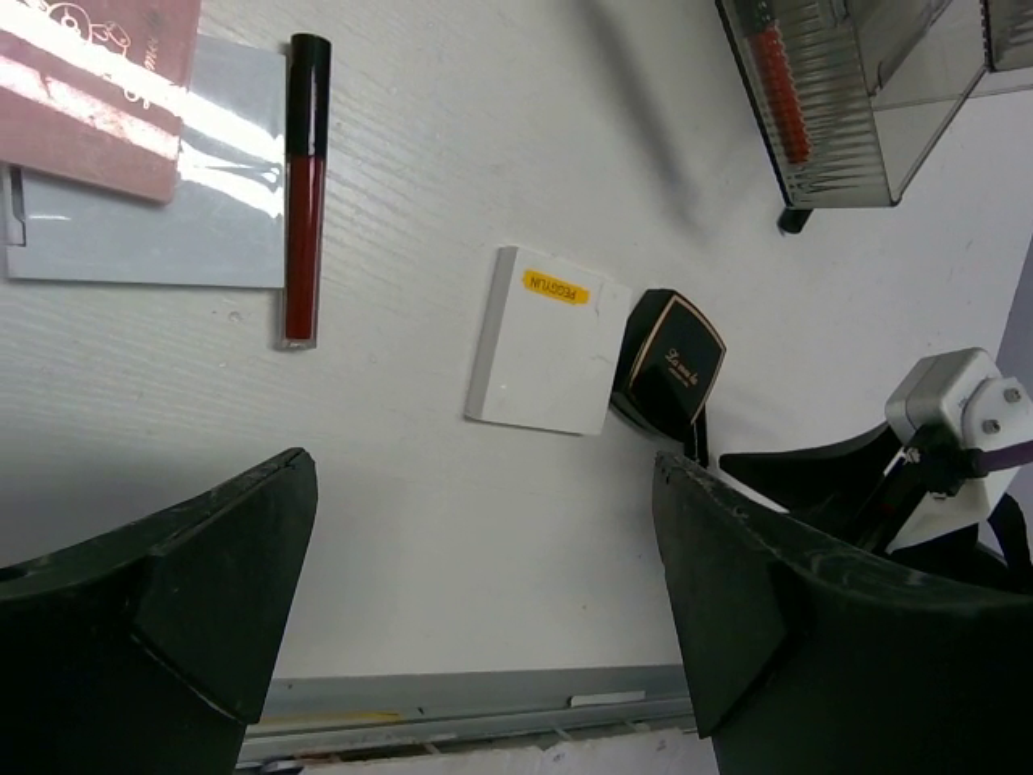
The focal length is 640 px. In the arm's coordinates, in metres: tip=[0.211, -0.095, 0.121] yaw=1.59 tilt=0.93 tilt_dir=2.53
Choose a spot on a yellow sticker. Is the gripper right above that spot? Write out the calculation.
Yellow sticker: at (539, 283)
Going straight down, the gripper lands at: (303, 395)
Offset right in the picture ≈ 0.103 m
Offset up in the picture ≈ 0.041 m
Picture right, in the arm's axes = (cos(yaw), sin(yaw)) = (cos(1.59), sin(1.59)) = (-0.019, 1.000)
Picture up, in the arm's axes = (-sin(yaw), cos(yaw)) = (-1.000, -0.019)
Move = offset right * picture right + offset up * picture up = 0.103 * (-0.019, 1.000) + 0.041 * (-1.000, -0.019) = (-0.043, 0.102) m
Goal = tip + move = (0.211, -0.095) + (-0.043, 0.102) = (0.168, 0.007) m
Distance to move = sqrt((-0.043)^2 + 0.102^2) = 0.111 m
Lined up (within 0.02 m)? 0.111 >= 0.02, so no
